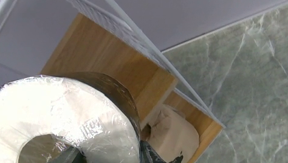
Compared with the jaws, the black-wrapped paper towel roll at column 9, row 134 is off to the left.
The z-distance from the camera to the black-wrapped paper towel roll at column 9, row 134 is 13 centimeters.
